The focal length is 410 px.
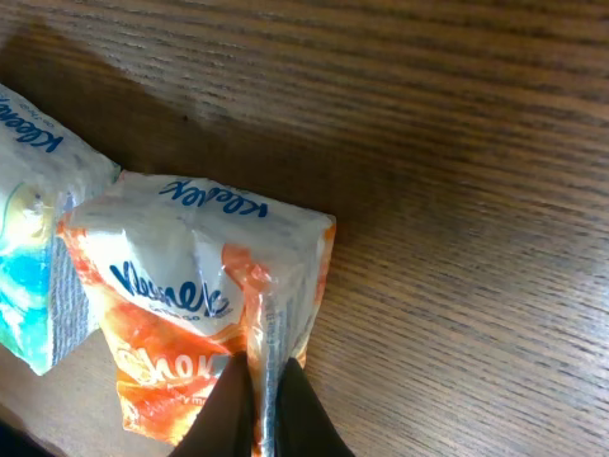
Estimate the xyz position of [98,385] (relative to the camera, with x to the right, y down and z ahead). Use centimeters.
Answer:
(-8.9, 6.8, 16.9)

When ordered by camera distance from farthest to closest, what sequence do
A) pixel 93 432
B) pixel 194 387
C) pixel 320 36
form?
1. pixel 93 432
2. pixel 194 387
3. pixel 320 36

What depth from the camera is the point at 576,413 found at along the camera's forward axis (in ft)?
0.28

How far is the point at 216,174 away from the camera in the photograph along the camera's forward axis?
8.8cm

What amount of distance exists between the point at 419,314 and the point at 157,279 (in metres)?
0.05

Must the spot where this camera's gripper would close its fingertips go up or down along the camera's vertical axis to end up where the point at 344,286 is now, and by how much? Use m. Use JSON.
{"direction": "up", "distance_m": 0.022}

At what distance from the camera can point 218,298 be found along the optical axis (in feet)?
0.24

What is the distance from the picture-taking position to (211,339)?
3.12 inches

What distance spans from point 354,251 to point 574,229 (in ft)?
0.12

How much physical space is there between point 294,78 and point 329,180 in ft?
0.07

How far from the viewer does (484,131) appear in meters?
0.07

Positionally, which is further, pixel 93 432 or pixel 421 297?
pixel 93 432

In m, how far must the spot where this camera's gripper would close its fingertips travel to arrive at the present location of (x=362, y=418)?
0.03

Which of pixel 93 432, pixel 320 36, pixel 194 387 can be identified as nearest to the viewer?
pixel 320 36

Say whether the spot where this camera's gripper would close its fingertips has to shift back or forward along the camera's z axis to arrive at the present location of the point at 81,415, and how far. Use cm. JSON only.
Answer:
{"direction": "forward", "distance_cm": 10.1}

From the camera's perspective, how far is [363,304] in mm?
91

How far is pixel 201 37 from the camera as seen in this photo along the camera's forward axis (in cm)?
7.4

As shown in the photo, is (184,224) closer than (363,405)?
Yes

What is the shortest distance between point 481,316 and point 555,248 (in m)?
0.02

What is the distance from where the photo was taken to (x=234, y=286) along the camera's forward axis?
0.239 ft

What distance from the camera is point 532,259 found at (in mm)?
73

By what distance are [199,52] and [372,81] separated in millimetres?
33

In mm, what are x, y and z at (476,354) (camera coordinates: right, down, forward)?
(34, 25, 87)

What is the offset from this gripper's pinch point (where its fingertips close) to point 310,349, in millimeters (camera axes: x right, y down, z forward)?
(11, -4, 10)

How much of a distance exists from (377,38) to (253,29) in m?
0.02

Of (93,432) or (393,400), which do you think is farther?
(93,432)

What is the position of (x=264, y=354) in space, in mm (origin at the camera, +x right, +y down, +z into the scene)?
(-7, 23, 75)
